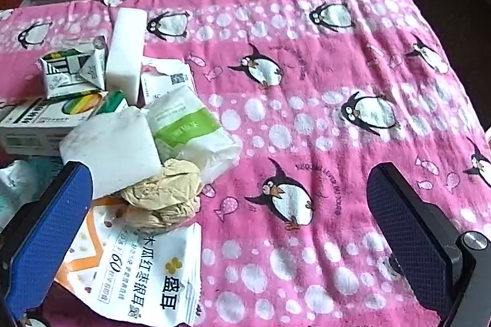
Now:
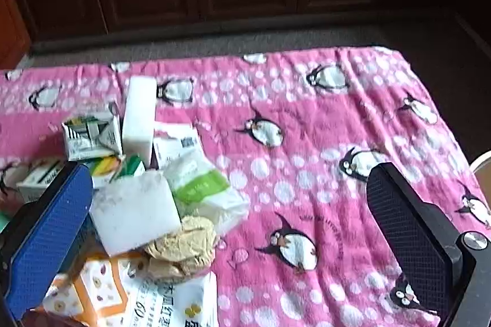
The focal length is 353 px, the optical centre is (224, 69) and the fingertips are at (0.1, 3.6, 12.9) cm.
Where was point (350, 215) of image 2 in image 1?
[351, 166]
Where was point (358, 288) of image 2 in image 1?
[354, 249]
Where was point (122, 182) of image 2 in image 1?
[98, 119]
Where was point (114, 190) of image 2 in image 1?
[89, 128]
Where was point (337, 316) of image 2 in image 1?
[331, 279]
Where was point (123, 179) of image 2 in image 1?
[100, 116]
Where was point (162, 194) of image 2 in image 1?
[140, 133]
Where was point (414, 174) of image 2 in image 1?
[422, 127]
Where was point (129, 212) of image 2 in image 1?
[103, 153]
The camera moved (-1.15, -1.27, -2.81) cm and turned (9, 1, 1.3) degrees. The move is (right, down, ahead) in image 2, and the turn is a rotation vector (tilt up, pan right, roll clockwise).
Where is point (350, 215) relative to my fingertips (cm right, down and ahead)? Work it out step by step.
In image 1: (351, 166)
Lens distortion: too large to triangulate
Depth ≈ 28.5 cm
Right of the camera ≈ 11.4 cm
Down from the camera ≈ 13.2 cm
Offset = (right, down, depth) − fingertips = (11.4, 13.2, 28.5) − (0.1, 3.6, 12.9) = (11.3, 9.6, 15.6) cm
Between the fingers? no
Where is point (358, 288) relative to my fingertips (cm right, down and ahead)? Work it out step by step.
In image 1: (354, 249)
Lens distortion: too large to triangulate
Depth ≈ 22.9 cm
Right of the camera ≈ 10.7 cm
Down from the camera ≈ 17.6 cm
Offset = (right, down, depth) − fingertips = (10.7, 17.6, 22.9) − (0.1, 3.6, 12.9) = (10.6, 14.0, 10.0) cm
Between the fingers? no
